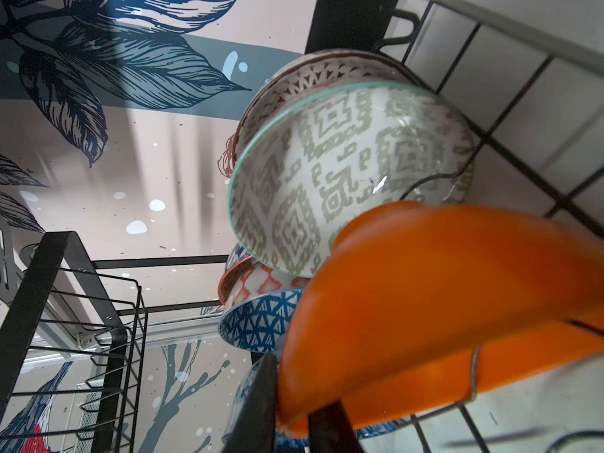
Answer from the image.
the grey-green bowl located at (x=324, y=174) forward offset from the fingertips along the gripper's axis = 0.090 m
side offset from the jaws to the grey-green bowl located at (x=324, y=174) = 0.022 m right
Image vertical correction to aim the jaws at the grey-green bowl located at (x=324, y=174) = up
